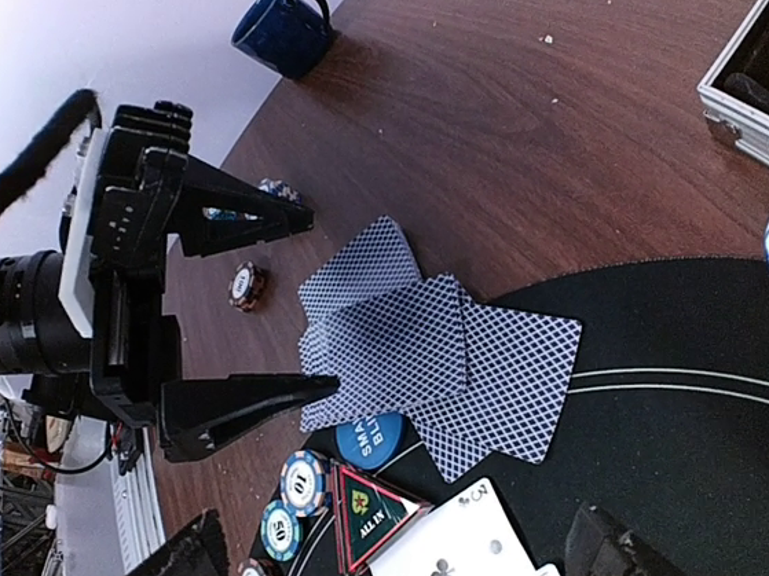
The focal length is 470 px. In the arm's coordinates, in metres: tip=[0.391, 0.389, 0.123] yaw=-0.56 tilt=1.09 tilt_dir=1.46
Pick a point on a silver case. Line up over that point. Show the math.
Silver case: pixel (749, 135)
Going straight down, the gripper lands at: (565, 526)
Error right in the image ≈ 0.116 m
Error up in the image ≈ 0.125 m
Image right, in the arm's axes = (cos(yaw), sin(yaw)) = (cos(-0.56), sin(-0.56)) = (0.847, -0.531)
Image up, in the arm's axes = (-sin(yaw), cos(yaw)) = (0.531, 0.847)
Move = error right · image right + error up · image up = 0.116 · (0.847, -0.531) + 0.125 · (0.531, 0.847) = (0.165, 0.044) m
Target = tip + move = (0.391, 0.389) + (0.165, 0.044) = (0.556, 0.433) m
Length of the move = √(0.165² + 0.044²) = 0.171 m
Lined up to begin with (within 0.02 m)? 0.171 ≥ 0.02, so no
